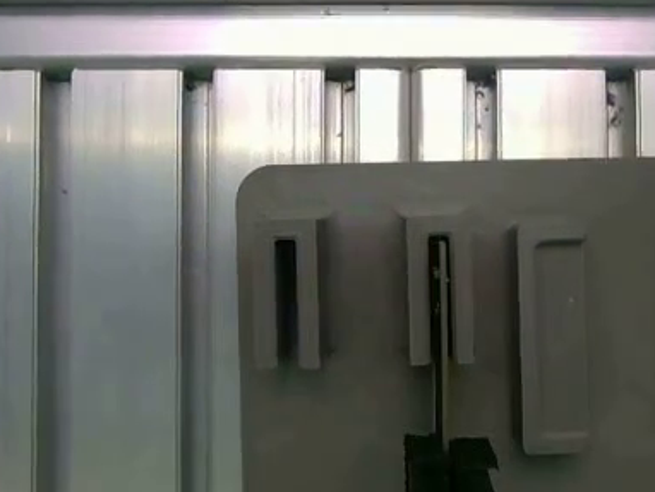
[request] Give the pixel coordinates of a raised slot holder.
[reply] <419, 295>
[request] How much distance separates the camera from the point at <537, 2> in cm?
[reply] 18.5 centimetres
